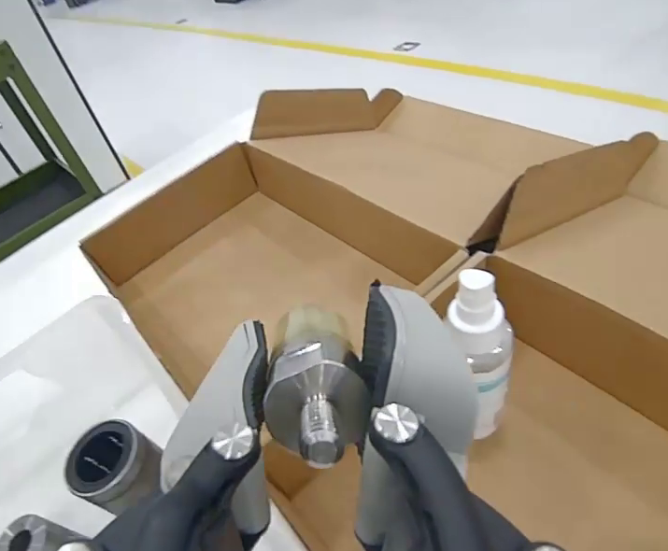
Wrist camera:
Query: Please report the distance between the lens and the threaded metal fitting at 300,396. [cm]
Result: 10 cm
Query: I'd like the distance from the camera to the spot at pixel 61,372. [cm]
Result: 33 cm
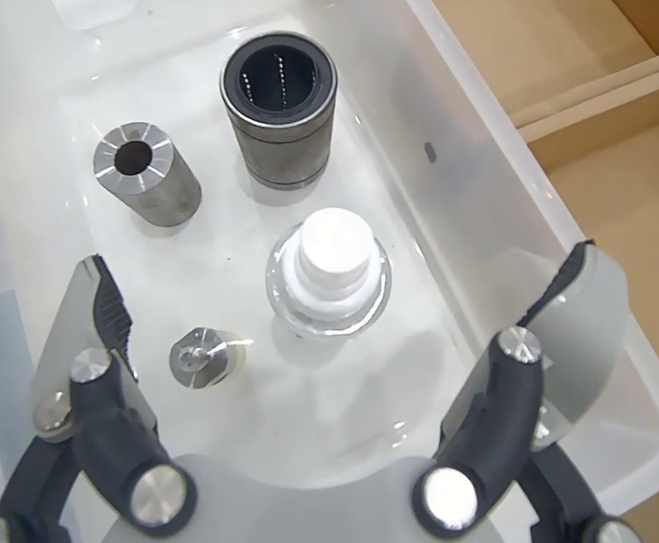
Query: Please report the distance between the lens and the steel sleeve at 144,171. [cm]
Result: 17 cm
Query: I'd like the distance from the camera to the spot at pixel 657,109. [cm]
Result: 20 cm
